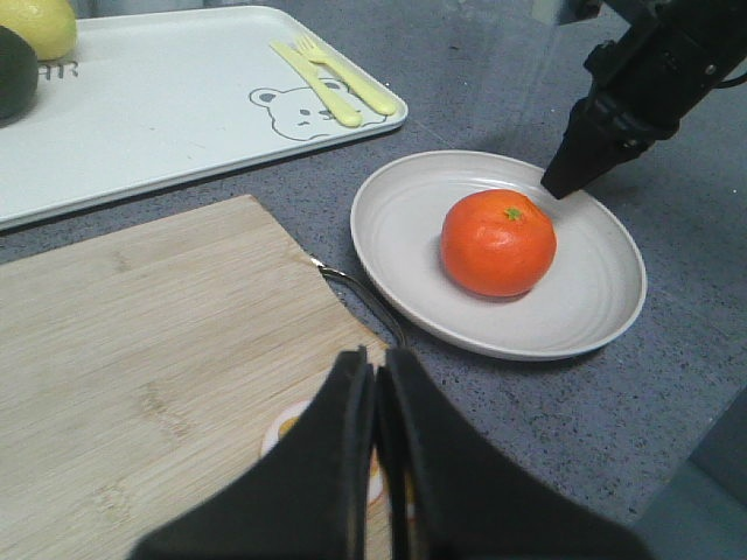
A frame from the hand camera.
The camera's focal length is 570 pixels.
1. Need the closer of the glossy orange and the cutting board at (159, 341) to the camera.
cutting board
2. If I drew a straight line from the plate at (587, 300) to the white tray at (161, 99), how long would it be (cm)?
37.3
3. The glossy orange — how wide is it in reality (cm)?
7.3
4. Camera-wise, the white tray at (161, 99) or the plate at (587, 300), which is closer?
plate
